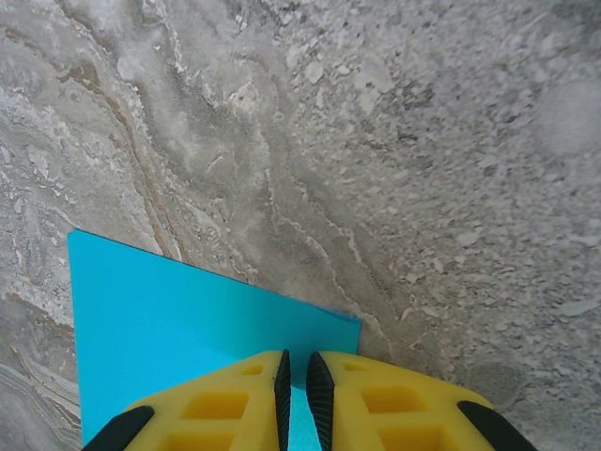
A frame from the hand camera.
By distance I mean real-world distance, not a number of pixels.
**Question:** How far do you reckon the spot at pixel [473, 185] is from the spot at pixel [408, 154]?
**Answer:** Around 0.014 m, point to point.

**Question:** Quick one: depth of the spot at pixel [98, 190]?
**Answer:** That's 0.106 m.

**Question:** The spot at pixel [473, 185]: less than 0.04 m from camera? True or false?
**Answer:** false

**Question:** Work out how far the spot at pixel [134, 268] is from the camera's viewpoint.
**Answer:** The spot at pixel [134, 268] sits about 0.107 m away.

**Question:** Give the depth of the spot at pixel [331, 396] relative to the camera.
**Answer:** Looks like 0.071 m.

